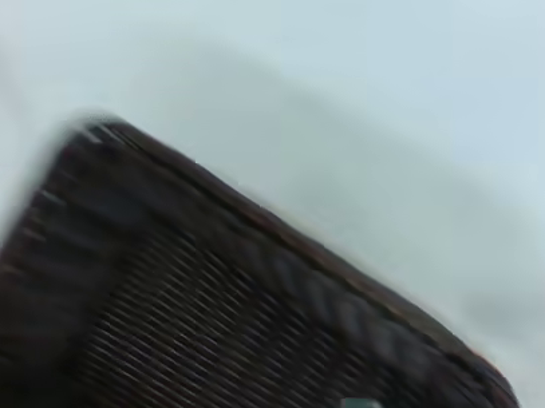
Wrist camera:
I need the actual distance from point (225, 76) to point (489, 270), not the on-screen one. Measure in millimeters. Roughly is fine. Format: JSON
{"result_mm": 240}
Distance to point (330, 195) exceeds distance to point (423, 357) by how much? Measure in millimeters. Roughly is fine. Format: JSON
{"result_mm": 159}
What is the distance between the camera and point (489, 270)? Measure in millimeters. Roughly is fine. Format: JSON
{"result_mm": 552}
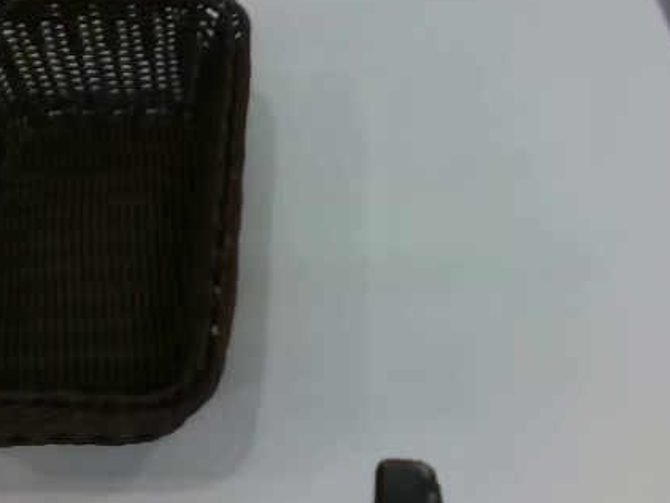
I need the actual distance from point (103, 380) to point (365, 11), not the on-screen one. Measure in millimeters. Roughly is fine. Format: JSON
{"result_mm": 342}
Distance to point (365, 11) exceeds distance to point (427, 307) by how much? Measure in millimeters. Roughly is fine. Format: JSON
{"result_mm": 142}
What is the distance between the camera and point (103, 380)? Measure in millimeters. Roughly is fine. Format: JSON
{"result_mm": 560}
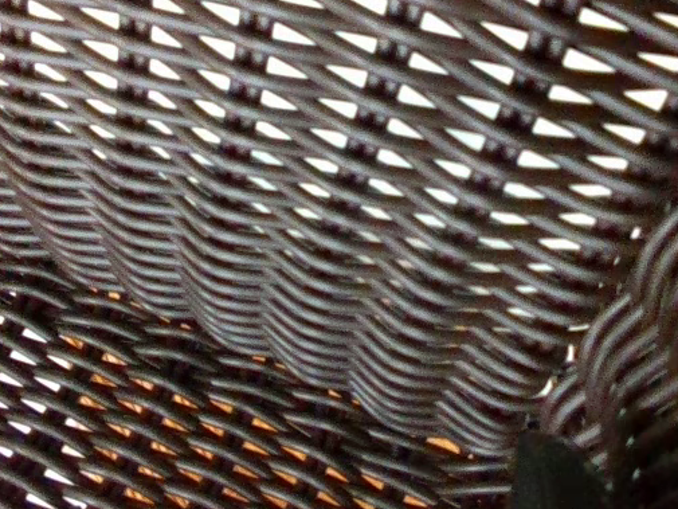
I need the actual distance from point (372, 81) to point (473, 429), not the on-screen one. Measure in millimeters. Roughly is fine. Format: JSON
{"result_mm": 95}
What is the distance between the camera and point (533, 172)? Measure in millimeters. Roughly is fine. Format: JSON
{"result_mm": 167}
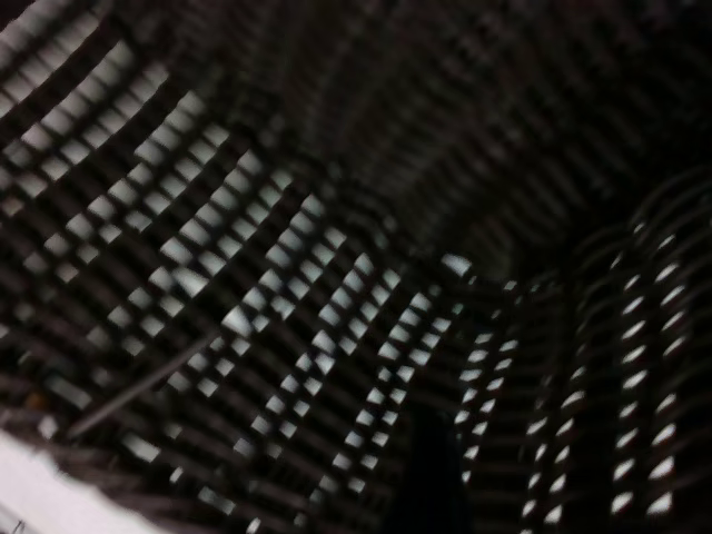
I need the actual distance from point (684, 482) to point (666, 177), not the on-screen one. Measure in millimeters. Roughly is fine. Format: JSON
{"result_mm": 75}
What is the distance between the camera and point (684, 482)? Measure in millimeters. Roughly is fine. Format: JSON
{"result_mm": 125}
